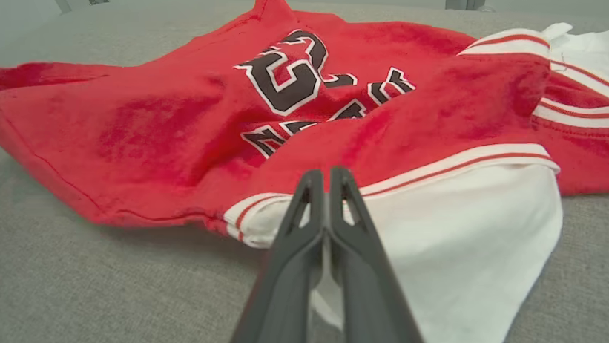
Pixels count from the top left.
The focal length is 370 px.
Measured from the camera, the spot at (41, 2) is thirty-five inches away.
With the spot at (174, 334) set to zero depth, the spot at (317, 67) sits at three inches.
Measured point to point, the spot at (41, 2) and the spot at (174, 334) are forty-two inches apart.
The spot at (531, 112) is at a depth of seven inches.
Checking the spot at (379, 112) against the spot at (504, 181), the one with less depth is the spot at (504, 181).
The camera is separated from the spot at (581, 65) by eight inches.
